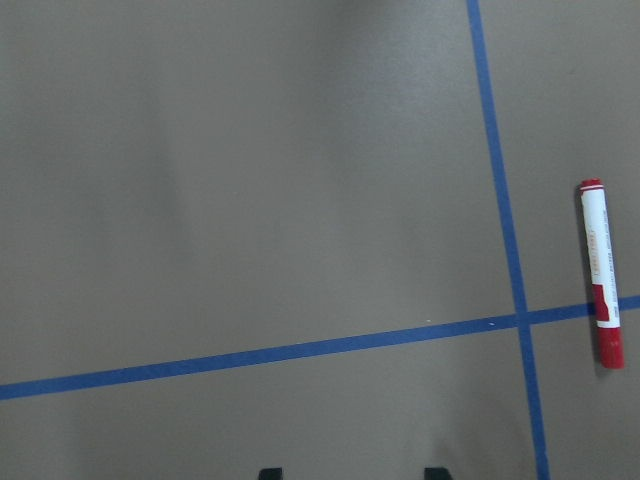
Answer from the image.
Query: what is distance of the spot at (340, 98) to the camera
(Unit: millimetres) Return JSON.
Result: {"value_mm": 350}
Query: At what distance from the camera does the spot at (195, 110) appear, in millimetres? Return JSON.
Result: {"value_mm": 338}
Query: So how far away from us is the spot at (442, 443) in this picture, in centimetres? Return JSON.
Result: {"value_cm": 34}
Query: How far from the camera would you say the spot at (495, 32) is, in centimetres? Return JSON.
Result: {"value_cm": 37}
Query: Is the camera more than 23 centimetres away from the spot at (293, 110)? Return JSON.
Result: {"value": true}
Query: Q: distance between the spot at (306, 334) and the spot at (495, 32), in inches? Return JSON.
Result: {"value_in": 11}
